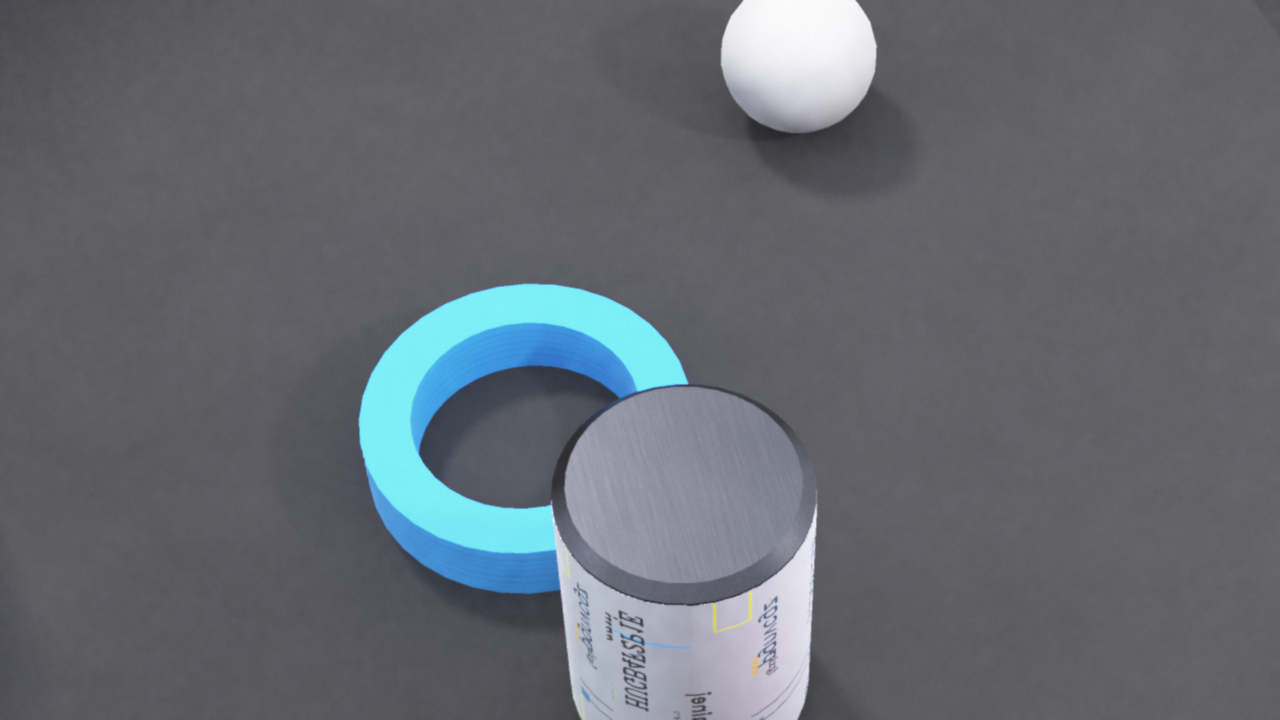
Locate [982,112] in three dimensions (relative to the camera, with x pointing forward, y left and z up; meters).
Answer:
(0.887, -0.128, 0.093)

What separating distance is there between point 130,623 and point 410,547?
0.305 feet

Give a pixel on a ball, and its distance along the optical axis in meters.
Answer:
(798, 61), 0.841 meters

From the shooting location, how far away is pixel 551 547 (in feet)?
2.450

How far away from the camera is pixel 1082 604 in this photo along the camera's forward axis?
75.6 cm

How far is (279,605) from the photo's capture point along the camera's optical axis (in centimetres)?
76.5

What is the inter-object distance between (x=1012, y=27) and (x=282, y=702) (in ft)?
1.270

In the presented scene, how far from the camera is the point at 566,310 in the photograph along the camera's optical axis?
805 mm

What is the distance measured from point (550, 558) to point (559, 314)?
0.312 ft

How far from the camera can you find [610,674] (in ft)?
2.235

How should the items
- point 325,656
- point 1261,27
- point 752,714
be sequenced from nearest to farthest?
point 752,714, point 325,656, point 1261,27

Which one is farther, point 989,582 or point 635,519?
point 989,582

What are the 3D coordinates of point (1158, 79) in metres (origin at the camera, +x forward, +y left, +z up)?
(0.894, -0.196, 0.106)

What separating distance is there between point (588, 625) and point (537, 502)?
0.122 m

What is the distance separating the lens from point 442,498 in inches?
29.89

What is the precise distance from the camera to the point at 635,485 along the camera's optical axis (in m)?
0.656

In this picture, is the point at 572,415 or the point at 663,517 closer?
the point at 663,517

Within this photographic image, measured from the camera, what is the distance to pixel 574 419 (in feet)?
2.646
